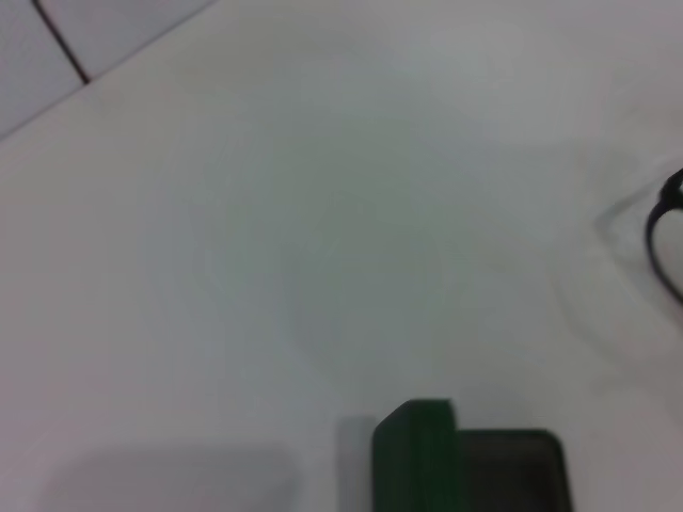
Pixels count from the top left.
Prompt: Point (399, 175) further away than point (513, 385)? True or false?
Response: true

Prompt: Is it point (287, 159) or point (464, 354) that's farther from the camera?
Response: point (287, 159)

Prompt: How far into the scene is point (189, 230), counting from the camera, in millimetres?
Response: 362 millimeters

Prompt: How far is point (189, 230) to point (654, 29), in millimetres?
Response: 299 millimeters

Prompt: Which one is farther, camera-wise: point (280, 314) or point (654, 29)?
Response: point (654, 29)

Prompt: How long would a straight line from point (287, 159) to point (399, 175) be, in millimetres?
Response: 66 millimeters

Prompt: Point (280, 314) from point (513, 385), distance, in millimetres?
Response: 121 millimeters

